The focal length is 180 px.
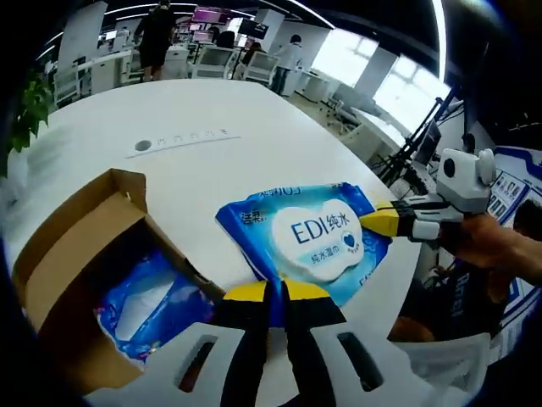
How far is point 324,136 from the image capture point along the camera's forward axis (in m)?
0.661

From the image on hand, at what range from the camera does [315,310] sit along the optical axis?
7.5 centimetres

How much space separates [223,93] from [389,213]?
29.11 inches

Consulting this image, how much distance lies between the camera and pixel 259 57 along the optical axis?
2164 millimetres

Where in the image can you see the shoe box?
[73, 254]

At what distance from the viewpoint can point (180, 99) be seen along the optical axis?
0.487m

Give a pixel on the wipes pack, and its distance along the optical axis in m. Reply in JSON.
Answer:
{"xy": [309, 234], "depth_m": 0.140}

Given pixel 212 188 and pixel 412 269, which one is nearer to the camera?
pixel 212 188

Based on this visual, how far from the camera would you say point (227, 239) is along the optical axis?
0.830 feet

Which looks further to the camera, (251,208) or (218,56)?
(218,56)

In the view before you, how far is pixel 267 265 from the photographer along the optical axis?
10.9 centimetres

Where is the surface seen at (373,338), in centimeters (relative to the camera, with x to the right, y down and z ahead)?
(16.9, 24.1, 21.1)

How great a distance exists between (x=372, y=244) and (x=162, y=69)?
2972 millimetres

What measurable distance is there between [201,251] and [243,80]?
301.5cm

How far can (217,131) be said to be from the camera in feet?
1.391

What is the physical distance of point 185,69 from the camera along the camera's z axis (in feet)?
6.026

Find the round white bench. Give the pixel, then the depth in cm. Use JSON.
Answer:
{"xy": [254, 111], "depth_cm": 58.6}

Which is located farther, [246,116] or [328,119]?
[328,119]

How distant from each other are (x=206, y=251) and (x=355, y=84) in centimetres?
523.8

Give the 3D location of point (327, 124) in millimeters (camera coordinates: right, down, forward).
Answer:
(981, -1538, 3222)
